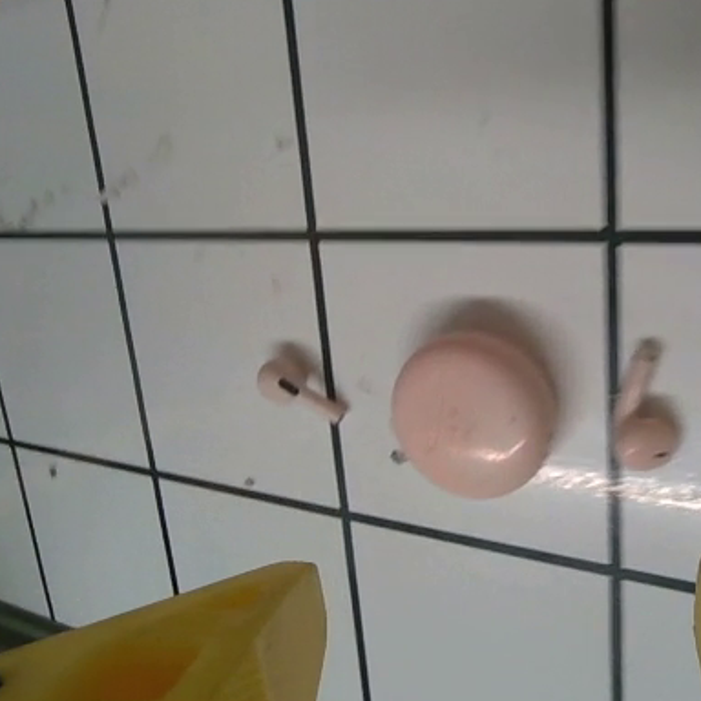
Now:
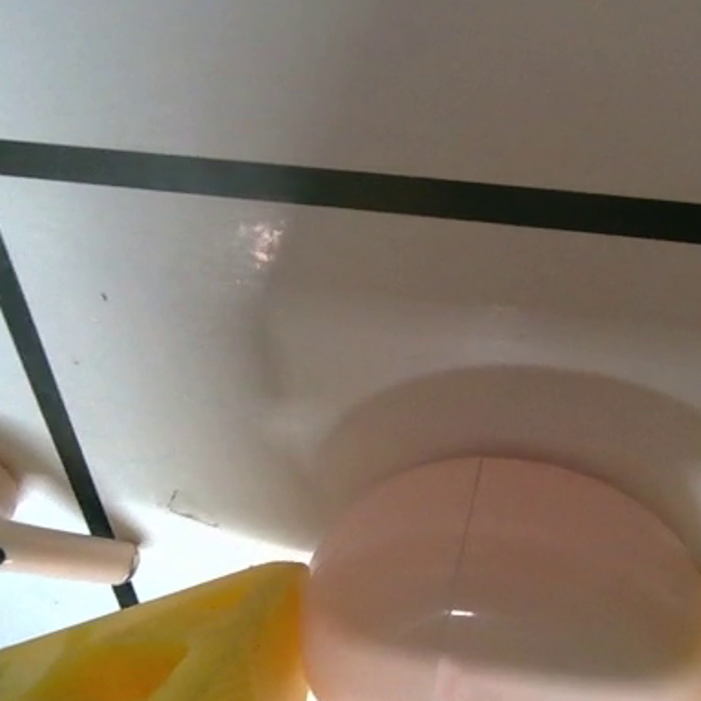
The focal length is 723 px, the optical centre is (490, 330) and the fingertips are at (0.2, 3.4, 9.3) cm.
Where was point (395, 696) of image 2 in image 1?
[421, 412]
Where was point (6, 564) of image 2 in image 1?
[297, 397]
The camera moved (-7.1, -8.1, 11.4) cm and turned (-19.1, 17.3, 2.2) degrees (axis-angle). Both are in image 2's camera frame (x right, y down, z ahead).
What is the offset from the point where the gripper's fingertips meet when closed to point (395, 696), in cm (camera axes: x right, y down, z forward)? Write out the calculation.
Same point in image 1: (421, 412)
Lens distortion: small
Corrected for the turn = (421, 412) rotated by (19.1, -17.3, -2.2) degrees = (180, 170)
Shift in y = 170 - 696 = -526 px
Pixels from centre = 170 - 330 = -160 px
Depth = (focal length * move down - pixels from centre * move ahead) / shift = (723 * (-8.1) - (-160) * 11.4) / (-526) = (-5856.3 - (-1824)) / (-526) = -4032.3 / (-526) = 7.7 cm
Right of the camera = (x - centre x) * depth / focal length = (395 - 490) * 7.7 / 723 = -1.0 cm
Down from the camera = (y - centre y) * depth / focal length = (696 - 330) * 7.7 / 723 = 3.9 cm
Offset = (right, down, depth) - fingertips = (-1.0, 3.9, 7.7) - (0.2, 3.4, 9.3) = (-1.2, 0.5, -1.6) cm
Would closing now pinch that exact spot? yes
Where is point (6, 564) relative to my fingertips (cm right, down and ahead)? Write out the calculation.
Same point in image 1: (297, 397)
Lens distortion: small
Corrected for the turn = (297, 397) rotated by (19.1, -17.3, -2.2) degrees = (21, 156)
Shift in y = 156 - 564 = -408 px
Pixels from centre = 156 - 330 = -174 px
Depth = (focal length * move down - pixels from centre * move ahead) / shift = (723 * (-8.1) - (-174) * 11.4) / (-408) = (-5856.3 - (-1983.6)) / (-408) = -3872.7 / (-408) = 9.5 cm
Right of the camera = (x - centre x) * depth / focal length = (6 - 490) * 9.5 / 723 = -6.4 cm
Down from the camera = (y - centre y) * depth / focal length = (564 - 330) * 9.5 / 723 = 3.1 cm
Offset = (right, down, depth) - fingertips = (-6.4, 3.1, 9.5) - (0.2, 3.4, 9.3) = (-6.6, -0.3, 0.2) cm
Would closing now pinch that exact spot? no
